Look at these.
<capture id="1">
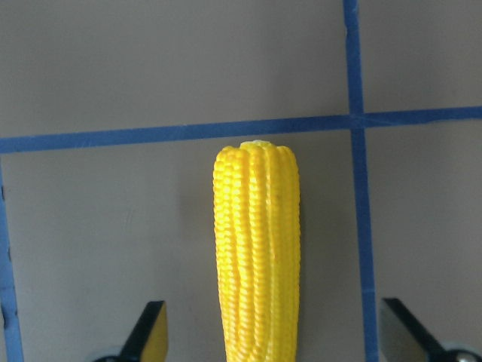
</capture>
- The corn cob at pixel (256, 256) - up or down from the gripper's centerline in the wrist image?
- Up
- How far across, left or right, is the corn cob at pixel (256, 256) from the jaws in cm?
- Left by 0.5 centimeters
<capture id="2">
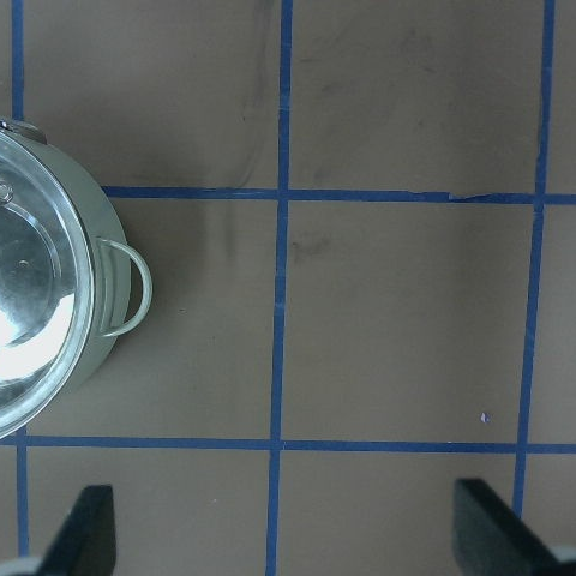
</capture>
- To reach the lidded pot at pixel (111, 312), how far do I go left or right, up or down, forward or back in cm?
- Left by 11.3 centimeters, up by 1.3 centimeters and forward by 28.0 centimeters
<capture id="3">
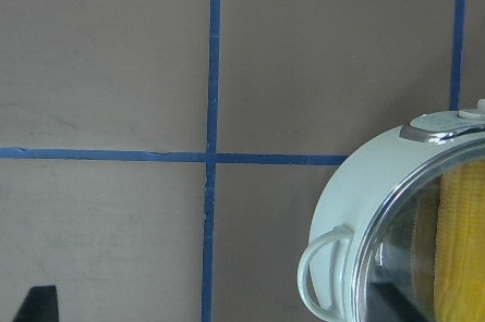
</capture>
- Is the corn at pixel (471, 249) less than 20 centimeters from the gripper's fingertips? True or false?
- False
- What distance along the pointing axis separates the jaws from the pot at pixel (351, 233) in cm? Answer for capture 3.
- 22.2 centimeters
